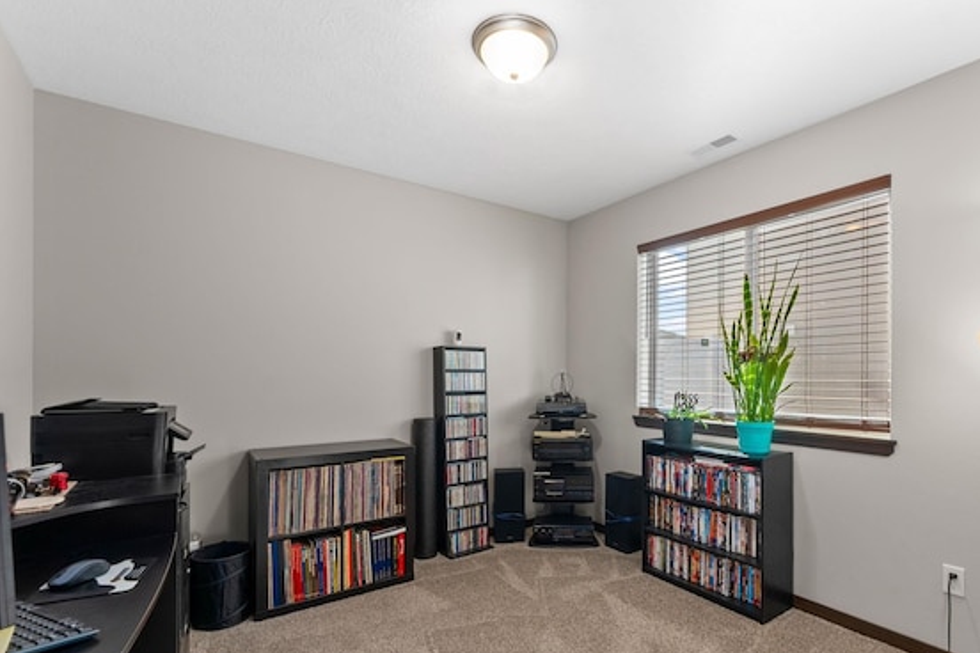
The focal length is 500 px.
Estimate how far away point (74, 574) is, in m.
1.321
